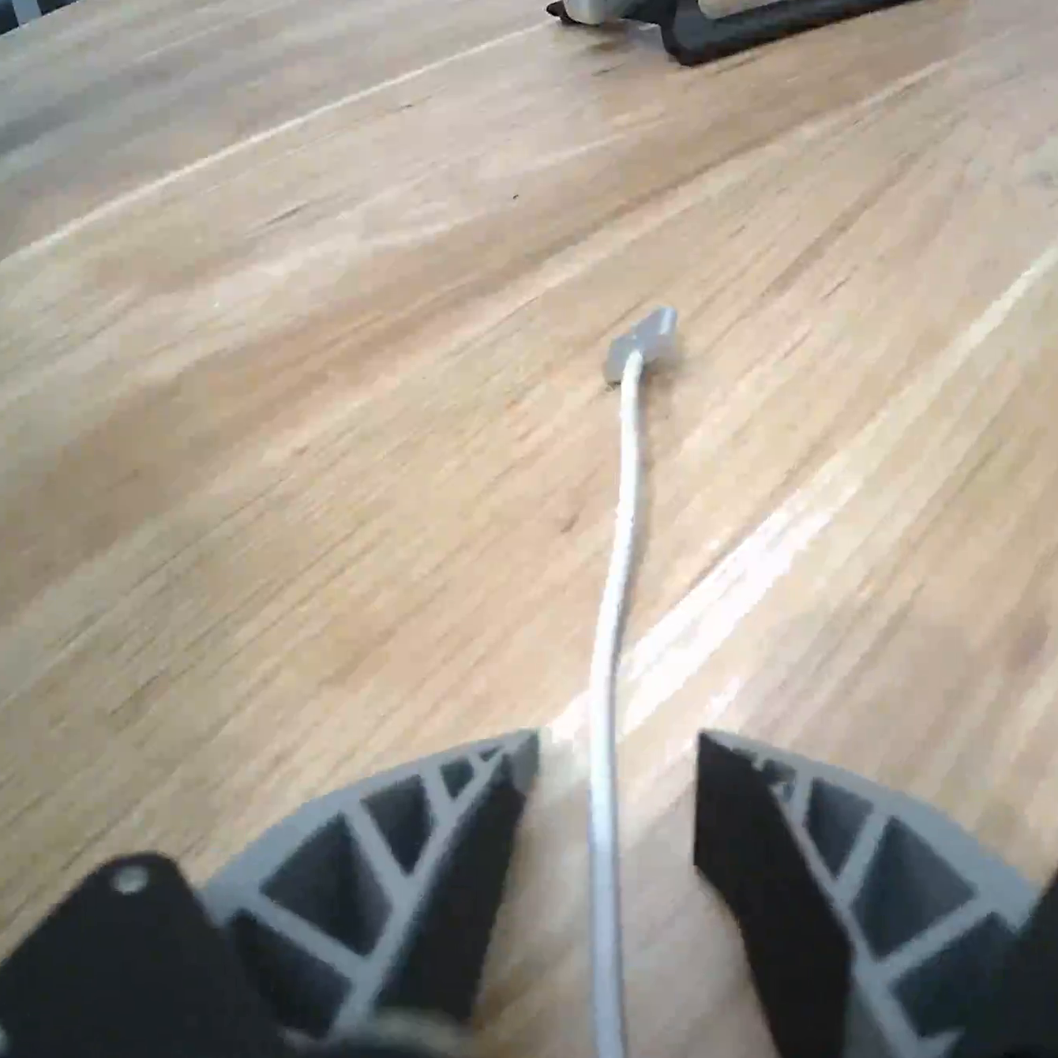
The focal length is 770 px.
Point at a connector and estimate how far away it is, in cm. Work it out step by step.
Location: (649, 339)
Opposite edges: (605, 371), (677, 323)
Apparent span = √((677 - 605)² + (371 - 323)²) = 87 px
Actual span ≈ 2.0 cm
Depth = focal length · actual span / apparent span = 770 · 2.0 / 87 = 17.7 cm
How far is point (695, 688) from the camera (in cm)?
12.7
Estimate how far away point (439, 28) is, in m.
0.354
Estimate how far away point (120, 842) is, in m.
0.114
